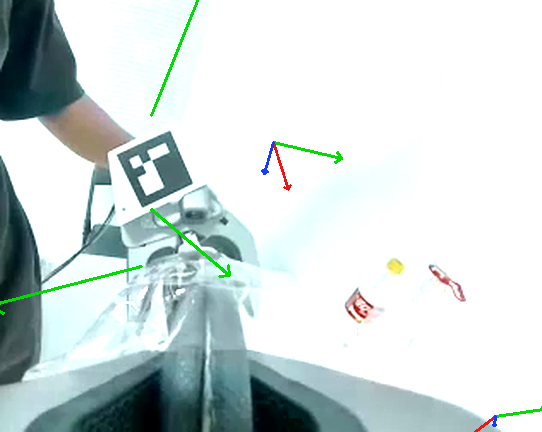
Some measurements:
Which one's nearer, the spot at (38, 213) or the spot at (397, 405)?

The spot at (397, 405)

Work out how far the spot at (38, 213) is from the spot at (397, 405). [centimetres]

157.8 cm

